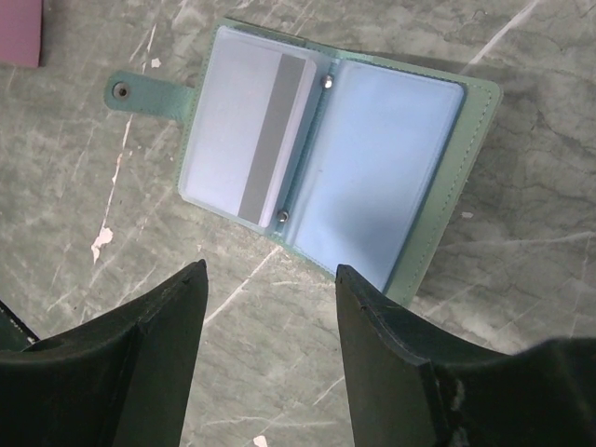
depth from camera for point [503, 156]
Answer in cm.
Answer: 17.3 centimeters
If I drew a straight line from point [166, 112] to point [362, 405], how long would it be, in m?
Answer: 0.202 meters
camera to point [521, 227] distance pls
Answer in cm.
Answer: 17.4 centimeters
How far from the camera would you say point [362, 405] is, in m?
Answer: 0.097 meters
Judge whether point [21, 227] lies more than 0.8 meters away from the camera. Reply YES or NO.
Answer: NO
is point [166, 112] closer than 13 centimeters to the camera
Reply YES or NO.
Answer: NO
